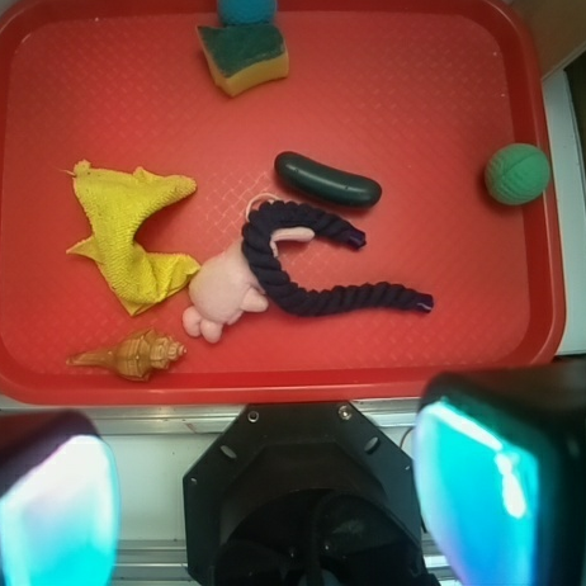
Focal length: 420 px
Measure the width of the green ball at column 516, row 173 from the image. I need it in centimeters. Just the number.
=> 4.1
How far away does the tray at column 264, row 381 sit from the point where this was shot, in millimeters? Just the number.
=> 279
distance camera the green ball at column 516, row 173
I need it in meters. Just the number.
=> 0.267
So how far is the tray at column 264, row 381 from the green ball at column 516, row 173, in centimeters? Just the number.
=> 21.6
